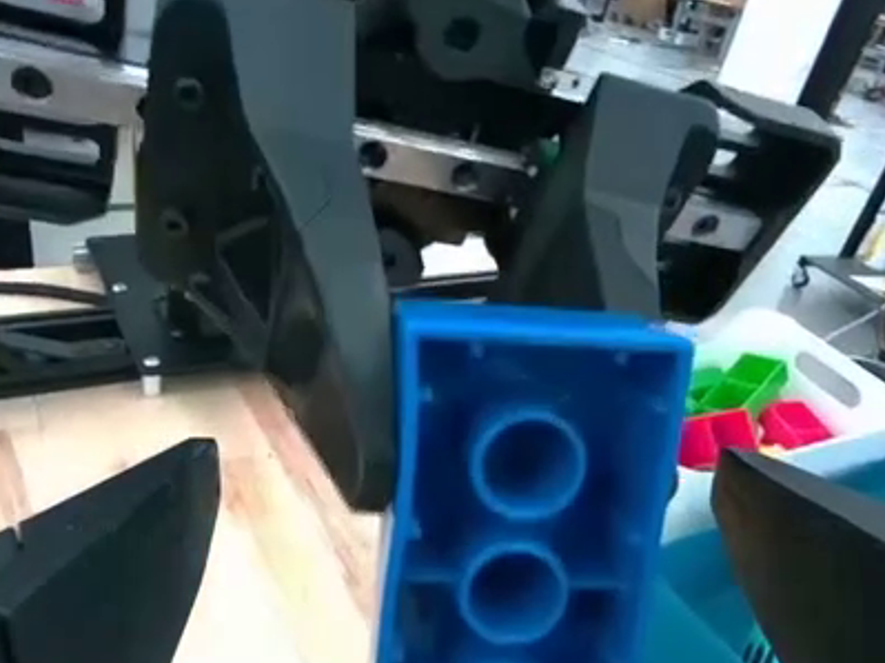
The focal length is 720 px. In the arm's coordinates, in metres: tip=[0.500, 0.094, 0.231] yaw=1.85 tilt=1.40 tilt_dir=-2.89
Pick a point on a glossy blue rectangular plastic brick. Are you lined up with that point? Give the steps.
Glossy blue rectangular plastic brick: pixel (542, 391)
Where the gripper would land if it went straight down: below the picture
Gap right in the picture ≈ 0.001 m
Gap up in the picture ≈ -0.018 m (measured parallel to the ground, though from here the point appears above the landing spot)
Picture right, in the arm's axes = (cos(yaw), sin(yaw)) = (cos(1.85), sin(1.85)) = (-0.276, 0.961)
Picture up, in the arm's axes = (-sin(yaw), cos(yaw)) = (-0.961, -0.276)
Move = gap right × picture right + gap up × picture up = 0.001 × (-0.276, 0.961) + (-0.018) × (-0.961, -0.276) = (0.017, 0.006) m
New position = tip + move = (0.500, 0.094) + (0.017, 0.006) = (0.517, 0.100) m
Length of the move = √(0.017² + 0.006²) = 0.018 m
Lined up (within 0.02 m)? 0.018 < 0.02, so yes
